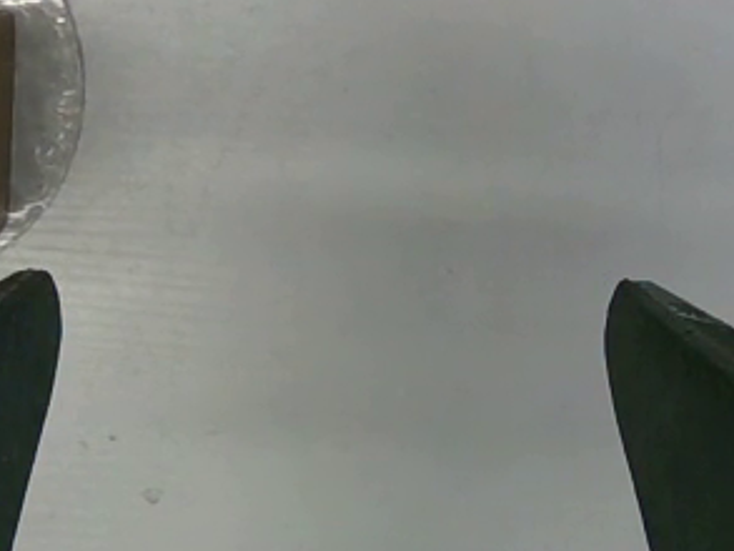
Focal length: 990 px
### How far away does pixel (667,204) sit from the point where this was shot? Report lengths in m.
It's about 0.299 m away.

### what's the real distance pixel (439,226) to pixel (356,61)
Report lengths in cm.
Close to 5.4 cm.

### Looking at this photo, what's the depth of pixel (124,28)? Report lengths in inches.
About 10.3 in from the camera.

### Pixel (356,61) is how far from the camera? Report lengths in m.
Roughly 0.274 m from the viewpoint.

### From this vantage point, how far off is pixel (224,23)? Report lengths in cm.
26.6 cm from the camera.

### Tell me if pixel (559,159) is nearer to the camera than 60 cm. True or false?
True

